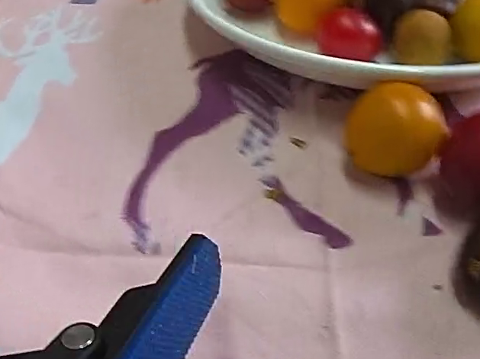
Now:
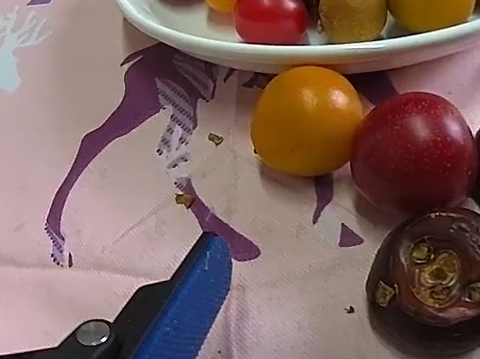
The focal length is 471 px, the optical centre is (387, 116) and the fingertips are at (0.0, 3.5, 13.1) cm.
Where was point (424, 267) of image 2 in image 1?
out of view
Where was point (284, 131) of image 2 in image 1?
[381, 136]
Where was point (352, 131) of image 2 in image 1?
[438, 138]
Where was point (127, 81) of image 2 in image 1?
[199, 85]
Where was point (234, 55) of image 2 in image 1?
[322, 68]
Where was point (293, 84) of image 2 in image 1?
[386, 97]
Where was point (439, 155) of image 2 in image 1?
out of view
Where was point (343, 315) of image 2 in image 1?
[431, 291]
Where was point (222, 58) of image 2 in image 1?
[308, 70]
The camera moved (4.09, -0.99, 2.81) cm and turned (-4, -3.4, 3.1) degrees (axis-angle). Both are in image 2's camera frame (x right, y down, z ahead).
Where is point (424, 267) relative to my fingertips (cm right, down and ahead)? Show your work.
Match in image 1: out of view, so can't triangulate
Estimated depth ~ 12.0 cm
Right of the camera ~ 1.0 cm
Down from the camera ~ 4.0 cm
From the fingertips = (right, down, depth) - fingertips = (1.0, 4.0, 12.0) - (0.0, 3.5, 13.1) = (1.0, 0.5, -1.1) cm
Between the fingers? yes
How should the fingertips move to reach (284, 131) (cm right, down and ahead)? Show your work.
Match in image 1: (381, 136)
Lens distortion: small
With the camera's turn undone = (381, 136) rotated by (4, 3.4, -3.1) degrees = (409, 103)
Disparity in x = 409 - 284 = 125 px
Pixels from centre = 409 - 387 = 22 px
Depth = (focal length * move right - pixels from centre * move ahead) / disparity = (471 * 4.09 - 22 * 2.81) / 125 = (1926.39 - 61.82) / 125 = 1864.57 / 125 = 14.9 cm
Right of the camera = (x - centre x) * depth / focal length = (284 - 387) * 14.9 / 471 = -3.3 cm
Down from the camera = (y - centre y) * depth / focal length = (131 - 116) * 14.9 / 471 = 0.5 cm
From the fingertips = (right, down, depth) - fingertips = (-3.3, 0.5, 14.9) - (0.0, 3.5, 13.1) = (-3.3, -3.0, 1.8) cm
Between the fingers? no
